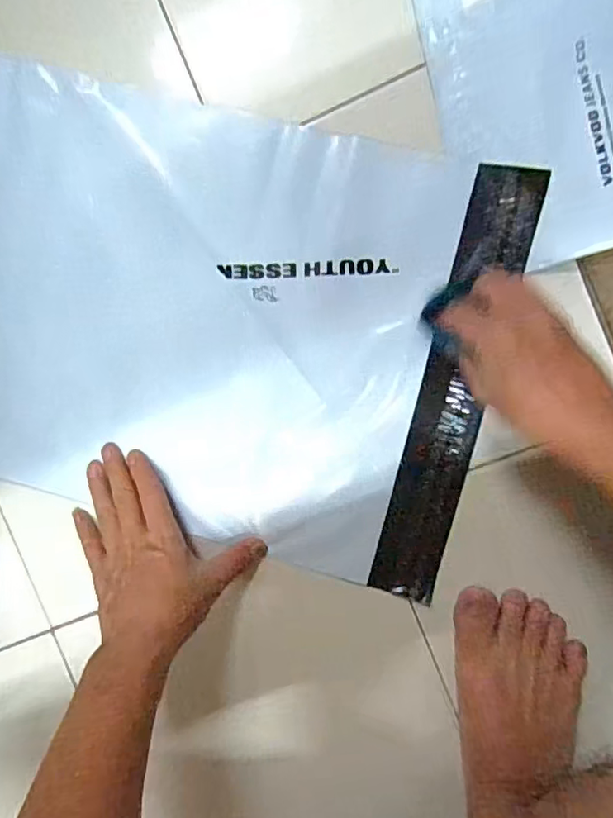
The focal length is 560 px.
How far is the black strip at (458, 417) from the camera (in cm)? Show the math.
Edges: (515, 166), (401, 597)
Real size ≈ 34.8 cm
Apparent size = sqrt((515 - 401)^2 + (597 - 166)^2) = 446 px
Depth = focal length * real size / apparent size = 560 * 34.8 / 446 = 43.7 cm
